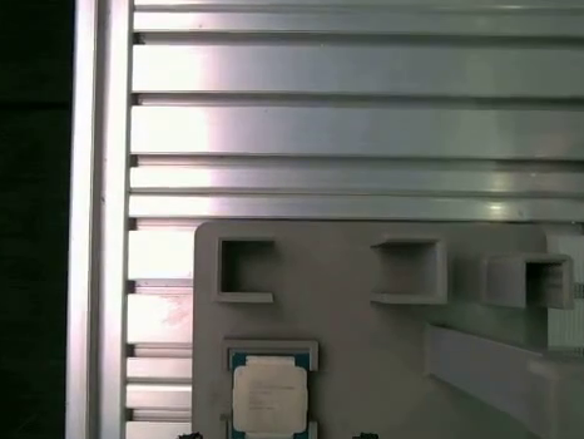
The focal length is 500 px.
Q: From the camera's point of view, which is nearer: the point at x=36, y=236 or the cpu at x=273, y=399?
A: cpu at x=273, y=399
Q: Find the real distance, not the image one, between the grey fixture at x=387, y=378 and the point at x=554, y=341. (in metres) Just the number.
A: 0.109
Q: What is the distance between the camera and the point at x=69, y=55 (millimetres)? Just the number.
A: 1151
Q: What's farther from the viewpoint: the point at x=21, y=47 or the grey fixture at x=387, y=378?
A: point at x=21, y=47
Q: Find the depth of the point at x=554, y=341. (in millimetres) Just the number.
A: 319
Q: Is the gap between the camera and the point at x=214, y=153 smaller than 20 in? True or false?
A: True.
